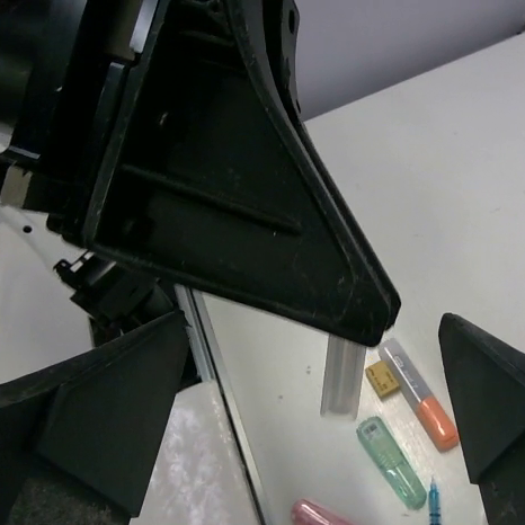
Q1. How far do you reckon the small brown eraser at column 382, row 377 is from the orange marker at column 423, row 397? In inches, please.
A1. about 1.7 inches

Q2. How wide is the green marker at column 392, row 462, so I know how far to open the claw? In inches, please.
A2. about 1.0 inches

